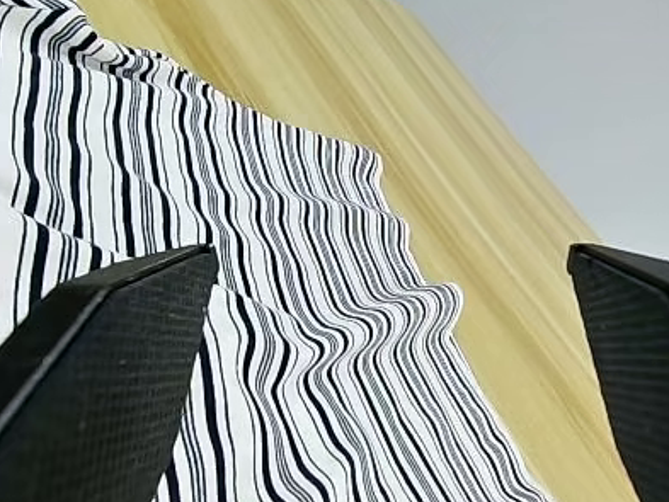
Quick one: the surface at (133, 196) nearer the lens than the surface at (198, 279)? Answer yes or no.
no
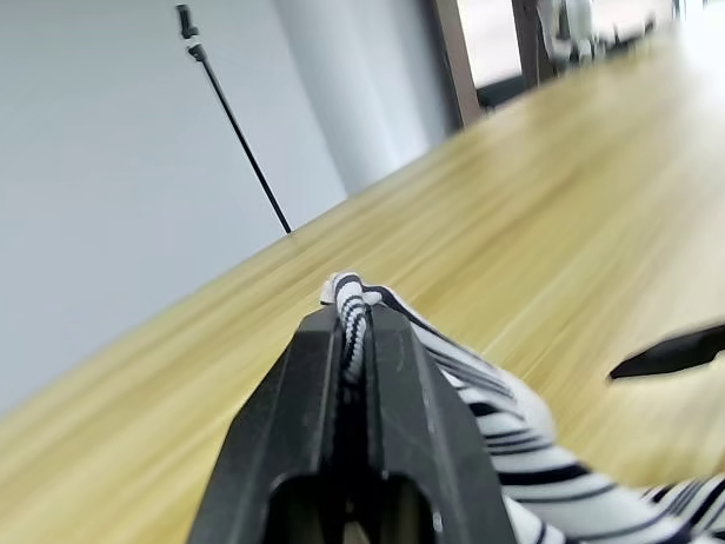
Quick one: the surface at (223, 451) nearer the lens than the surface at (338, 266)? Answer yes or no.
yes
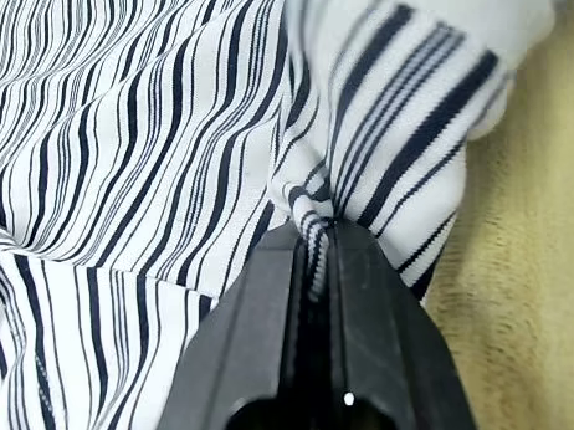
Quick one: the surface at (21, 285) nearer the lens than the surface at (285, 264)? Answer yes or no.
no
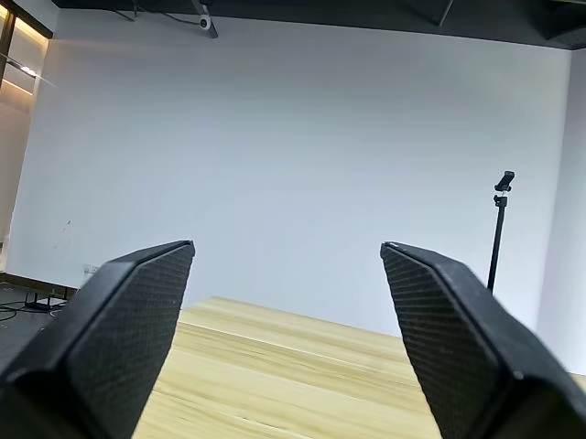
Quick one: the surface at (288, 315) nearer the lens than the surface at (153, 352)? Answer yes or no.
no
